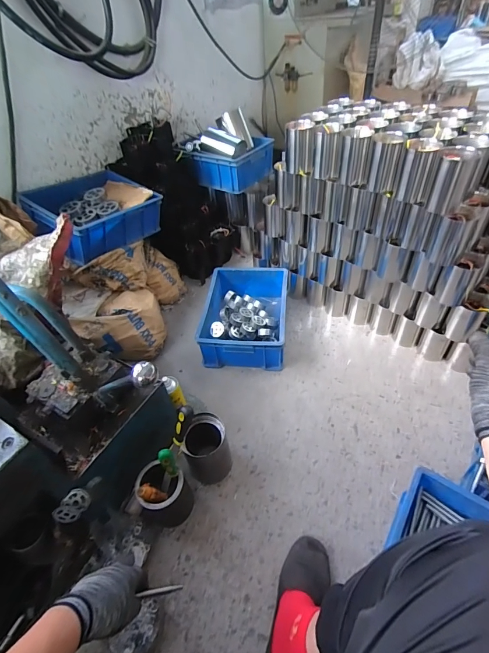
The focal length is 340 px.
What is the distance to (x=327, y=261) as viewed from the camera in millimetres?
1232

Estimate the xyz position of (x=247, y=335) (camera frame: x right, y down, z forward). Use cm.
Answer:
(1.0, 3.1, 117.1)

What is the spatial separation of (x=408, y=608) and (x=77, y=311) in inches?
44.10

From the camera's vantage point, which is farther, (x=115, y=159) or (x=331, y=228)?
(x=115, y=159)

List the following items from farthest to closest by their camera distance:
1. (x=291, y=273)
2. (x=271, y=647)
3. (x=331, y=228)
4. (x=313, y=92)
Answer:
(x=313, y=92) > (x=291, y=273) > (x=331, y=228) > (x=271, y=647)

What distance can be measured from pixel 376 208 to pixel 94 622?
107.5 cm

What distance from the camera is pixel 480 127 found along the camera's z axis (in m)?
0.894

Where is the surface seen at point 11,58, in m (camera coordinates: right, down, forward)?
(-0.681, -0.784, 0.992)

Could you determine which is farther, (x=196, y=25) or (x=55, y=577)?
(x=196, y=25)

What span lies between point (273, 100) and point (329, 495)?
85.07 inches

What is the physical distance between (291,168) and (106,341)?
0.822 metres

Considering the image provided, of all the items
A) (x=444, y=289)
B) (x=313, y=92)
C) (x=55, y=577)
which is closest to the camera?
(x=55, y=577)

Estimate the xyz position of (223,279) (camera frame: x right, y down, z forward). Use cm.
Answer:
(-8.4, -19.0, 136.7)

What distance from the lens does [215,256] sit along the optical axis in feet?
4.948

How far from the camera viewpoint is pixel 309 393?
1.110 m

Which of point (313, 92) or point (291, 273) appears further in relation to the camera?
point (313, 92)

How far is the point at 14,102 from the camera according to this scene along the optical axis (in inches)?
40.81

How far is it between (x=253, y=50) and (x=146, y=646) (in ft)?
8.236

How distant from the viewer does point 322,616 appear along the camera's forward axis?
0.564 meters

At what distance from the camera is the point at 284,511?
87.4cm

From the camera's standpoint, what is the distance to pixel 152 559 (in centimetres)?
82.8

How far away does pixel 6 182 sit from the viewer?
1.087m

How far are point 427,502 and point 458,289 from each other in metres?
0.561
